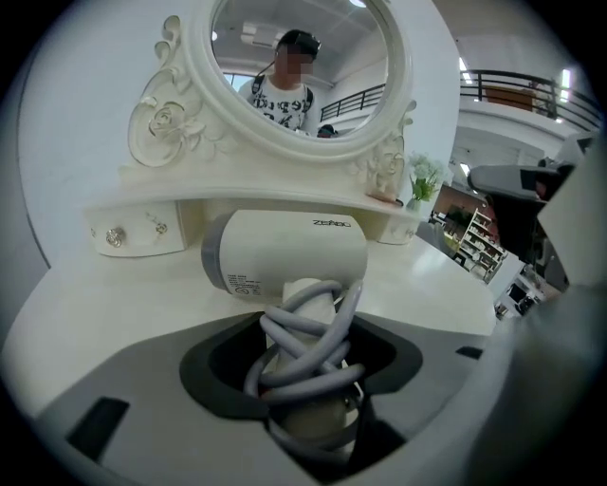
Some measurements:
The distance between the lens and the surface at (x=395, y=136) is 0.293m.
In this image, the depth of the surface at (x=188, y=322) is roughly 0.106m.
Seen from the camera, the surface at (x=211, y=335) lies at a depth of 0.054m.
The estimated depth of the surface at (x=312, y=297) from the camera is 0.081m.
Compared with the surface at (x=273, y=289), the surface at (x=344, y=149) is farther from the lens by 0.178m.
